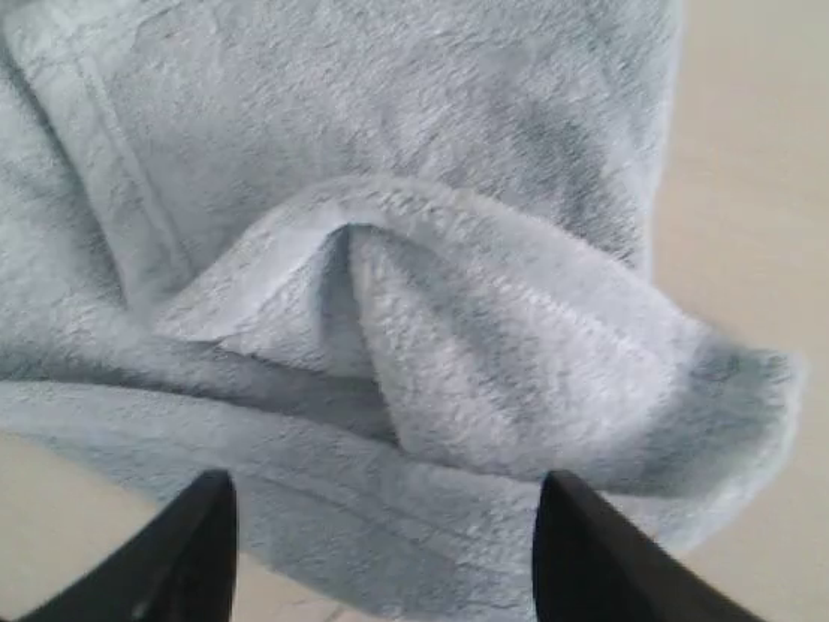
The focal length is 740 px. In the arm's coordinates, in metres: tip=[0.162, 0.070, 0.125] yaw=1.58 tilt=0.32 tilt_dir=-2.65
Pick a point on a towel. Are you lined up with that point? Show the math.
Towel: at (367, 180)
Spot straight below the gripper: (435, 412)
Offset right in the image: about -0.021 m
Offset up in the image: about 0.066 m
Image right, in the arm's axes = (cos(yaw), sin(yaw)) = (cos(1.58), sin(1.58)) = (-0.009, 1.000)
Image up, in the arm's axes = (-sin(yaw), cos(yaw)) = (-1.000, -0.009)
Move = offset right * image right + offset up * image up = -0.021 * (-0.009, 1.000) + 0.066 * (-1.000, -0.009) = (-0.066, -0.022) m
Target = tip + move = (0.162, 0.070) + (-0.066, -0.022) = (0.096, 0.048) m
Length of the move = sqrt((-0.066)^2 + (-0.022)^2) = 0.070 m
Lined up (within 0.02 m)? 0.070 >= 0.02, so no
